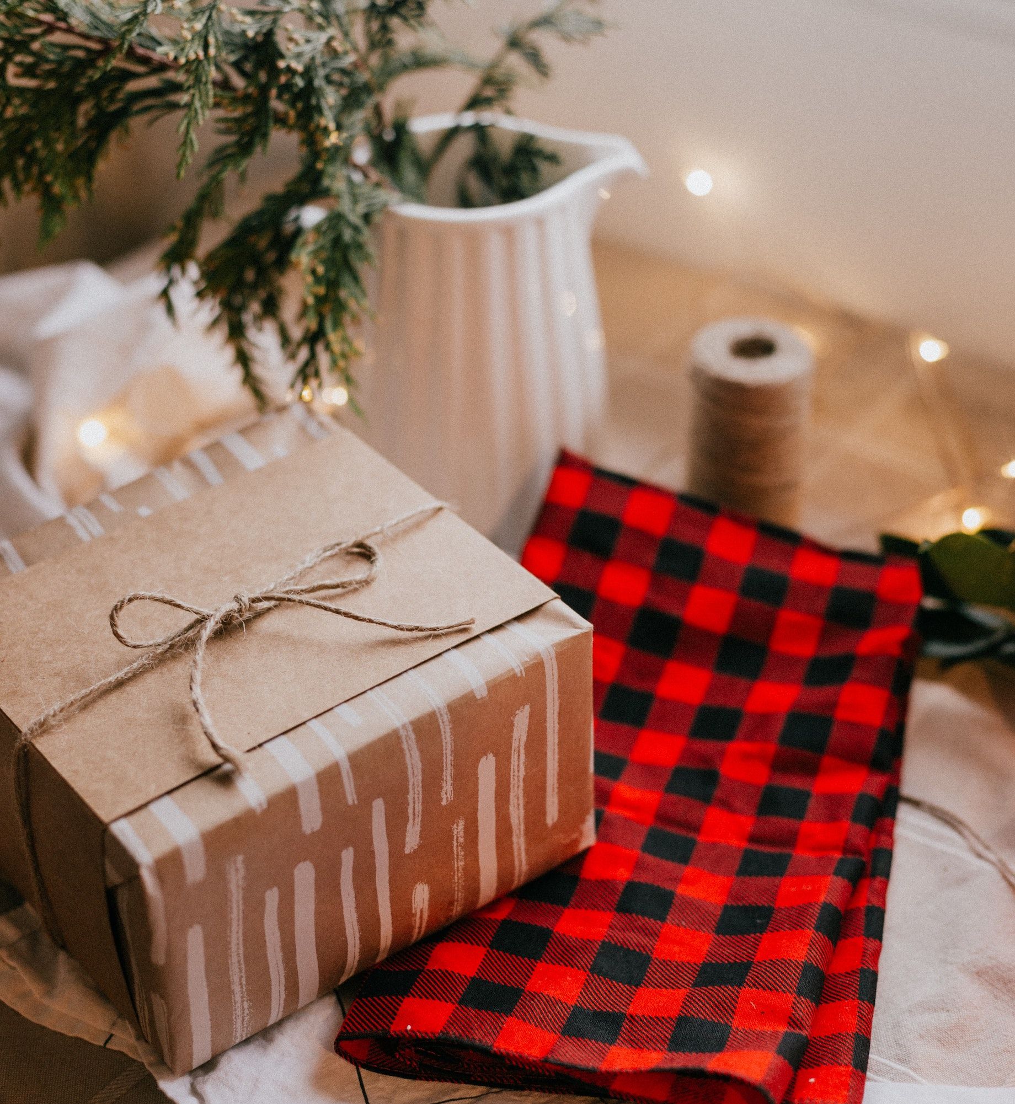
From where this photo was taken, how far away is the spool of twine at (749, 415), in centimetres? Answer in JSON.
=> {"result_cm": 76.7}
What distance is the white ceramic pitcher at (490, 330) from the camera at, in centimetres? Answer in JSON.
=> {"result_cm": 73.5}
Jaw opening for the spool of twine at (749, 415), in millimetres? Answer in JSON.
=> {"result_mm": 49}
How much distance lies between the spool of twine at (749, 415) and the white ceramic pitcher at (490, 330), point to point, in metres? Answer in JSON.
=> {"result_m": 0.118}
